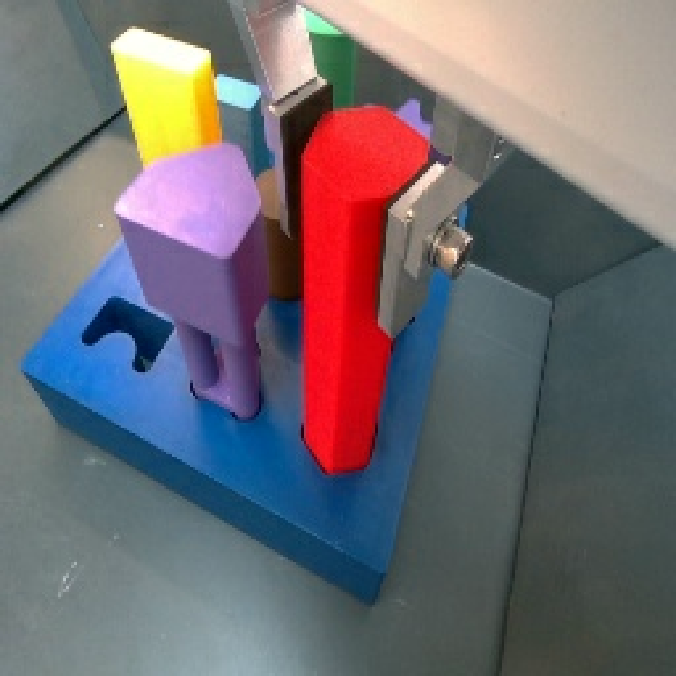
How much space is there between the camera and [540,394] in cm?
31.1

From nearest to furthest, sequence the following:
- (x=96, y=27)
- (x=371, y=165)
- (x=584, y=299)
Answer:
(x=371, y=165) < (x=584, y=299) < (x=96, y=27)

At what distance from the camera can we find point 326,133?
5.26 inches

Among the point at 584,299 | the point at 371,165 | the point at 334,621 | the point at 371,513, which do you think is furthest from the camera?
the point at 584,299

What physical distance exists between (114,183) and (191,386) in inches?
9.67

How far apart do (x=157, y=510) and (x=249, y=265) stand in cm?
15.5

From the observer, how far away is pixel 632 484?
8.07 inches

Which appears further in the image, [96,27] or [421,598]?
[96,27]

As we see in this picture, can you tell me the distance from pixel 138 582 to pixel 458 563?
0.614ft

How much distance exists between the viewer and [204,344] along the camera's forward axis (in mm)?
212

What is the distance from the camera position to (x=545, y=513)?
247 mm

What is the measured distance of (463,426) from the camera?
29.2cm

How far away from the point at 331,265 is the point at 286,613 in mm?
166

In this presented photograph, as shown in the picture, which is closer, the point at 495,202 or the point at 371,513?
the point at 371,513

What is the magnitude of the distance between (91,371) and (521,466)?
0.278 meters

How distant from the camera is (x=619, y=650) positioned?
0.169 metres

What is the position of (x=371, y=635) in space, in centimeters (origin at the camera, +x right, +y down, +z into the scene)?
(2.2, 12.4, 22.7)

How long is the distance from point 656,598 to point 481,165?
6.32 inches

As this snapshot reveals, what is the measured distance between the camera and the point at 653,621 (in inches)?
6.48

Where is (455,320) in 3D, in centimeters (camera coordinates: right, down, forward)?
(10.2, -1.1, 33.7)

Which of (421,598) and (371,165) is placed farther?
(421,598)

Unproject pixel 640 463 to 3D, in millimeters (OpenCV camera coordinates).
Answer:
(158, 48, 208)

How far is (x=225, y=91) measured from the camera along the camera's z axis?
0.983ft
